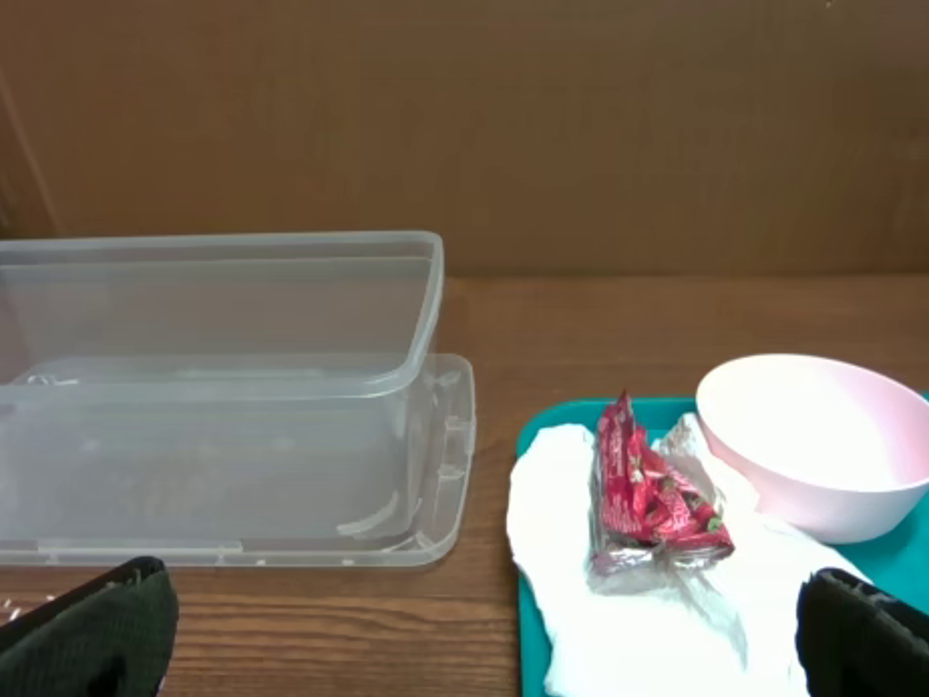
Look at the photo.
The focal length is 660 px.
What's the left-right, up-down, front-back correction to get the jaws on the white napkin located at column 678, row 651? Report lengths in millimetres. 74 mm right; 142 mm down; 109 mm forward
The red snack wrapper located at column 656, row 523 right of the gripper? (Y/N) Y
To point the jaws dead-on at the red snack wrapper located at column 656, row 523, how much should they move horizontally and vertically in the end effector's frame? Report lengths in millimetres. 76 mm right; 125 mm down
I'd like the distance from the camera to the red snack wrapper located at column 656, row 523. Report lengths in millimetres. 299 mm
